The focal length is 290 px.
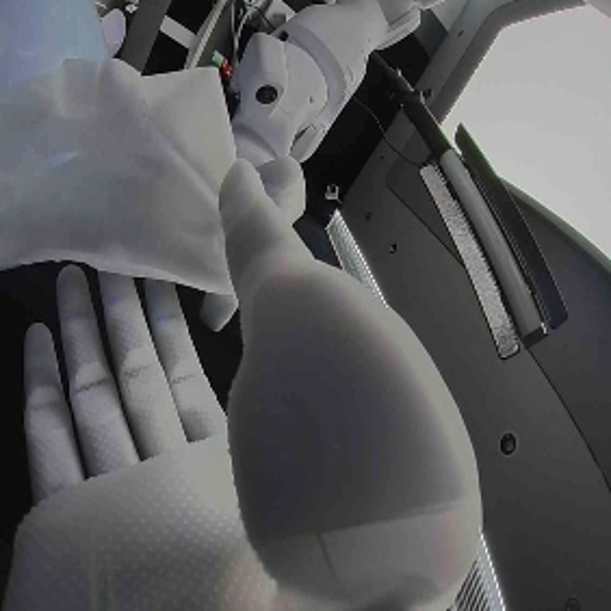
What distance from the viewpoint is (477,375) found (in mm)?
1458

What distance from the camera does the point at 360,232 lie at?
8.857ft

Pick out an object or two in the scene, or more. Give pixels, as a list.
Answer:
- mask [87,180]

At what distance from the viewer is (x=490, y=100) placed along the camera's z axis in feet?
5.415

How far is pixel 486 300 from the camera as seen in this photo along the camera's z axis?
0.488 m

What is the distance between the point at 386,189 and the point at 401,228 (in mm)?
430

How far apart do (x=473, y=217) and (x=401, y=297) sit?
161.0 cm

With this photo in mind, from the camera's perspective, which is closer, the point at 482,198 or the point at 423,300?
the point at 482,198

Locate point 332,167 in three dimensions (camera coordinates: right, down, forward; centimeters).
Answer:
(31.4, -116.9, 298.0)

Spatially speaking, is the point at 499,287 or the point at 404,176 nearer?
the point at 499,287

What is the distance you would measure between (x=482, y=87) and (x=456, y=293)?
126.0 centimetres

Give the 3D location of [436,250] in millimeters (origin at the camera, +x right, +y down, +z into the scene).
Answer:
(903, -296, 1896)

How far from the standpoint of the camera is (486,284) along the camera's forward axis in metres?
0.493

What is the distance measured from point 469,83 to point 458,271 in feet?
4.043

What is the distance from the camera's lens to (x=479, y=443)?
1.339 m

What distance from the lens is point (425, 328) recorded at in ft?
6.043

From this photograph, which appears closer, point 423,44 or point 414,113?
point 414,113

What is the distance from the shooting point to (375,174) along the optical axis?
267.9 cm
